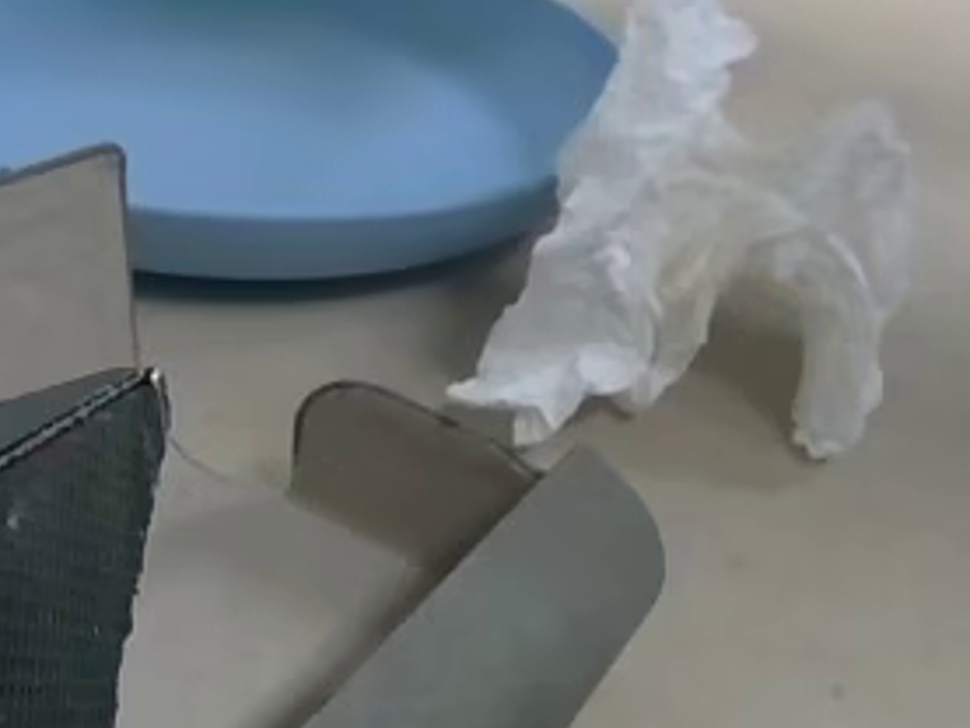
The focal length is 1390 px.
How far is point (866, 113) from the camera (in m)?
0.265
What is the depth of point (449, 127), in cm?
34.2
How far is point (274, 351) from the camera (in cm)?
25.2
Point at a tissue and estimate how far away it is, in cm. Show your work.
Position in the image: (677, 215)
Opposite edges: (561, 191), (877, 341)
Span in pixels = √((877 - 561)² + (341 - 191)²) = 350 px
Physical span ≈ 6.2 cm
Depth = focal length · physical span / span in pixels = 1390 · 6.2 / 350 = 24.6 cm
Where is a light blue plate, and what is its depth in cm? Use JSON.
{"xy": [334, 103], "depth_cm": 34.3}
